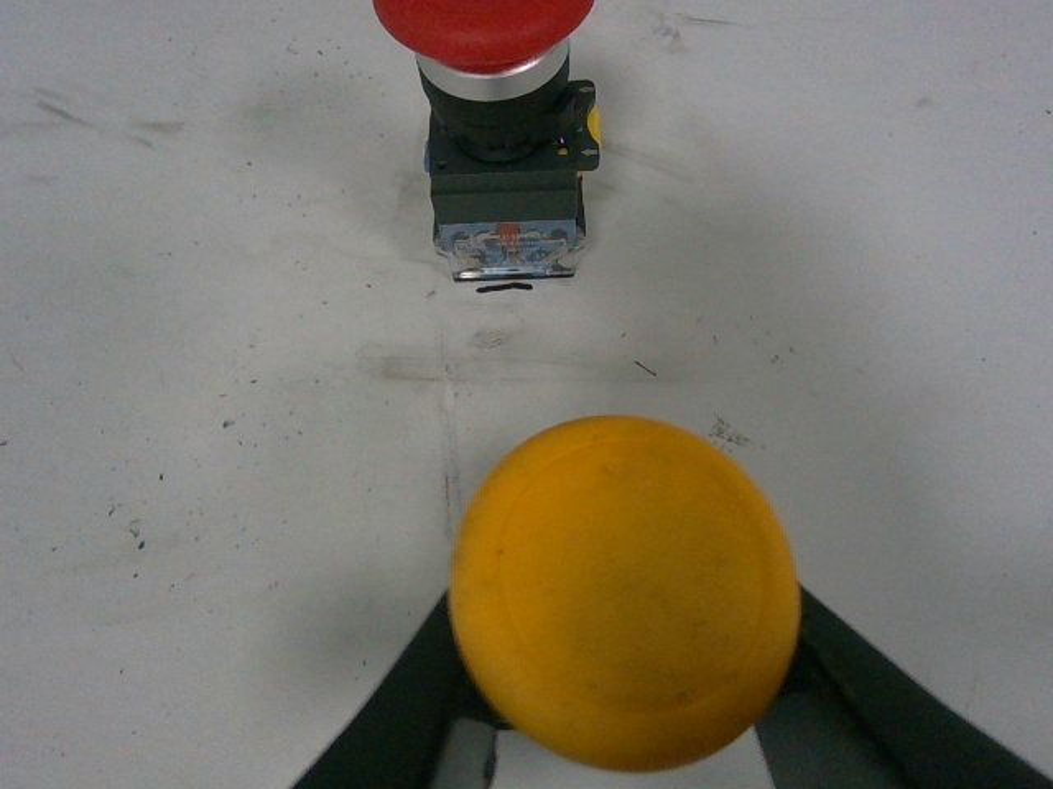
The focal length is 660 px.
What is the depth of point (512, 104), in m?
0.120
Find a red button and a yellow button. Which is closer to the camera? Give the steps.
Red button: at (481, 36), depth ≈ 10.6 cm
Yellow button: at (627, 592), depth ≈ 6.7 cm
Comparison: 6.7 < 10.6
Closer: yellow button
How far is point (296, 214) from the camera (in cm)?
18.4
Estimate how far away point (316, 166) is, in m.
0.190
